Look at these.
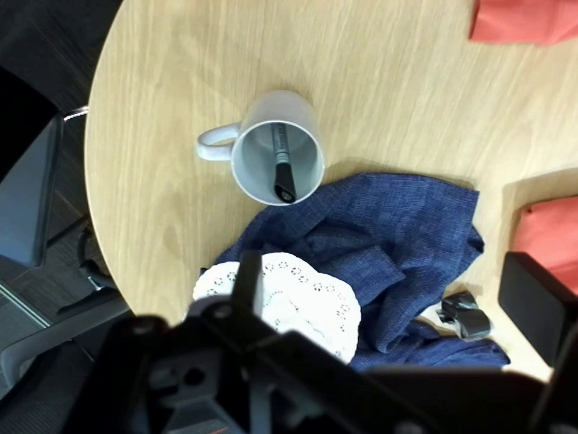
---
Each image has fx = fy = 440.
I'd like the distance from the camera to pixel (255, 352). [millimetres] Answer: 93 mm
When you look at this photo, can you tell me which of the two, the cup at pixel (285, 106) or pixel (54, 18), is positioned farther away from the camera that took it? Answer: pixel (54, 18)
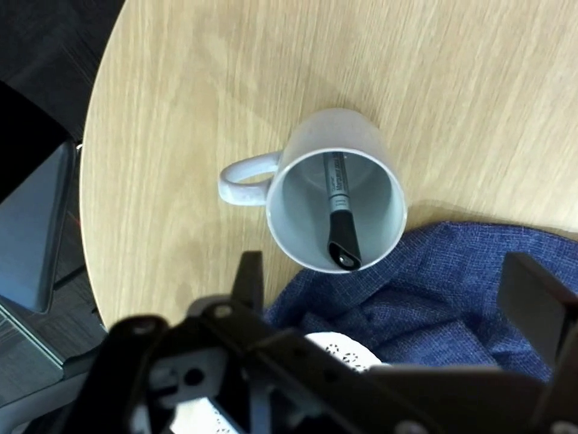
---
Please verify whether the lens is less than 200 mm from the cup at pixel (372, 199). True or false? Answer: false
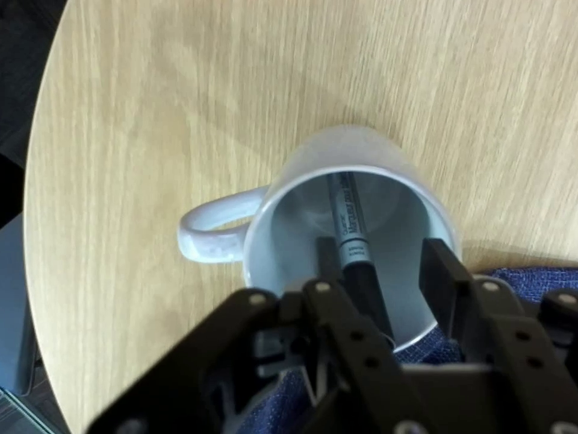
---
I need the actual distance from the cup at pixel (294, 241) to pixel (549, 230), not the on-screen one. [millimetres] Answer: 176 mm
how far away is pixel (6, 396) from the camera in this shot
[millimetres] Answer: 1341 mm
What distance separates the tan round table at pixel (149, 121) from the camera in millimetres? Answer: 297 mm
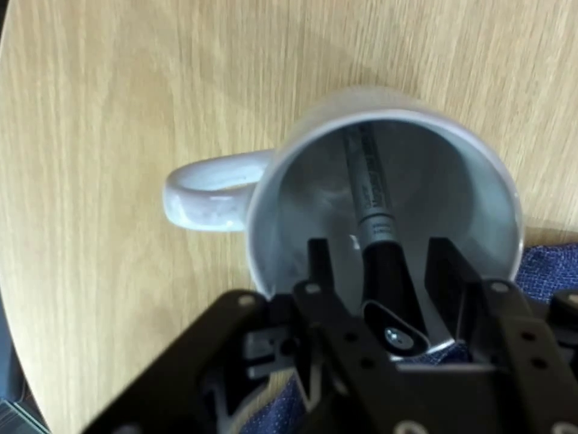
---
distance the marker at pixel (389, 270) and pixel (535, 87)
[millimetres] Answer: 156 mm
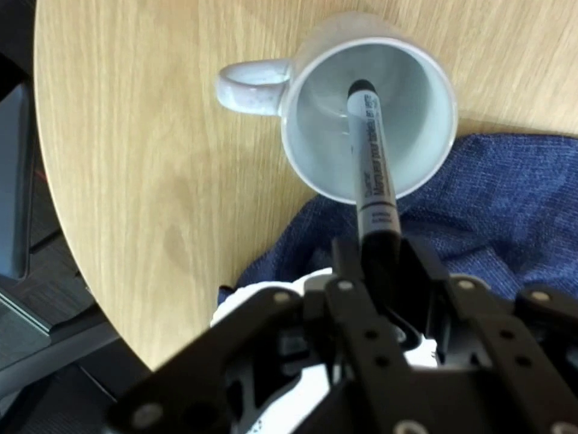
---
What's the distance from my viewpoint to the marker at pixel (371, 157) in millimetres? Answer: 196 mm
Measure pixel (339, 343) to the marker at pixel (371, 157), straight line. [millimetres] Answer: 114 mm
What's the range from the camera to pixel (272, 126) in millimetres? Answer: 356 mm
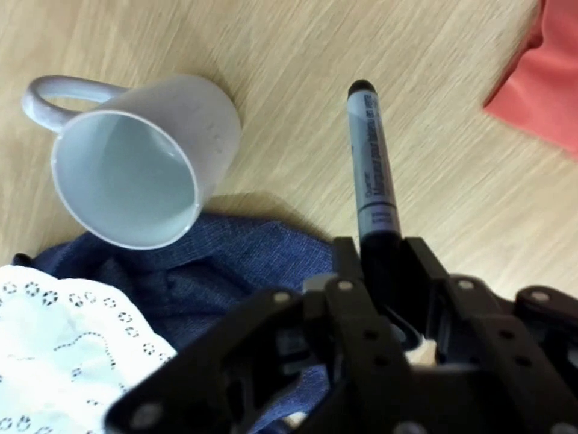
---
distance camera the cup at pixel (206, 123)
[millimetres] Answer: 283 mm
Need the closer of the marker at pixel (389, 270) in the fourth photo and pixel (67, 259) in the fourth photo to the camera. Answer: the marker at pixel (389, 270) in the fourth photo
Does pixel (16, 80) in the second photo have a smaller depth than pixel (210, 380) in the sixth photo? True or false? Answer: false
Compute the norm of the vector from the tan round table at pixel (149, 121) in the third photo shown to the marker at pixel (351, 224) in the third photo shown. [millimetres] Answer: 160 mm
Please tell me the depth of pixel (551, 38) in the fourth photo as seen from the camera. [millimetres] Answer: 227 mm
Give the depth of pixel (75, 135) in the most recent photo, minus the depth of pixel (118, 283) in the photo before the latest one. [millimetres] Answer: -178 mm
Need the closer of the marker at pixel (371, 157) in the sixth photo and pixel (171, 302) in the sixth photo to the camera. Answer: the marker at pixel (371, 157) in the sixth photo
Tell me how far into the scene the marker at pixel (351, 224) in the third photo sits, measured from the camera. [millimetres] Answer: 223 mm
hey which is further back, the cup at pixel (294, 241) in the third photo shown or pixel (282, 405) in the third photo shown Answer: pixel (282, 405) in the third photo shown
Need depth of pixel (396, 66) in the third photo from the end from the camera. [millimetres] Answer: 239 mm
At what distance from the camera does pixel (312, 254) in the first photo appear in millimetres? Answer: 569 mm
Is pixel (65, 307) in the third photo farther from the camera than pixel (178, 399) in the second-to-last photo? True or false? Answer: true
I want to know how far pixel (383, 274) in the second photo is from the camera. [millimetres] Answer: 407 mm
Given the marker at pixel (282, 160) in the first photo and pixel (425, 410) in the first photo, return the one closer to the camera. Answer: pixel (425, 410) in the first photo
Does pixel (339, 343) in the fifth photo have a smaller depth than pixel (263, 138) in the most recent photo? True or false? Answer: true
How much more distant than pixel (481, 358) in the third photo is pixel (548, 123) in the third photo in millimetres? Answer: 165 mm
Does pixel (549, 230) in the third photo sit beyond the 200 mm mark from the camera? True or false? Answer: true
